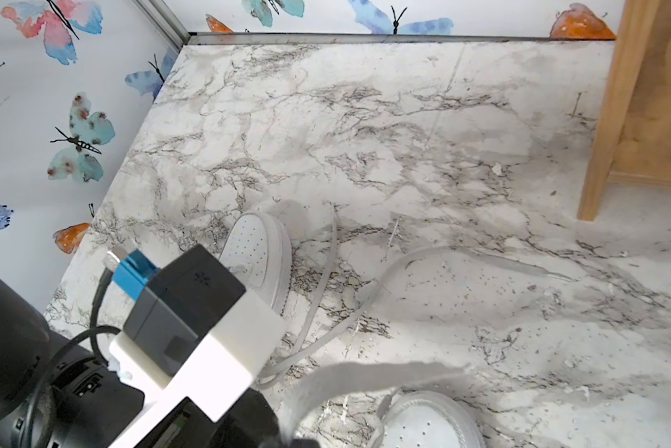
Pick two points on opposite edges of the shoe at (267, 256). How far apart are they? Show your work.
Physical span ≈ 8.2 cm
Opposite edges: (233, 227), (289, 276)
Apparent span = √((289 - 233)² + (276 - 227)²) = 74 px
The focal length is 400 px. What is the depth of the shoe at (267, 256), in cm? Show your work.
Distance from the camera = focal length × physical span / apparent span = 400 × 8.2 / 74 = 44.3 cm
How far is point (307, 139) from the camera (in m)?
0.52
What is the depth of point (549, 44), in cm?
41.1
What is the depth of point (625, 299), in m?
0.31
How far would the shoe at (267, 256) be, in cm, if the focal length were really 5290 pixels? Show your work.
Distance from the camera = focal length × physical span / apparent span = 5290 × 8.2 / 74 = 586.2 cm
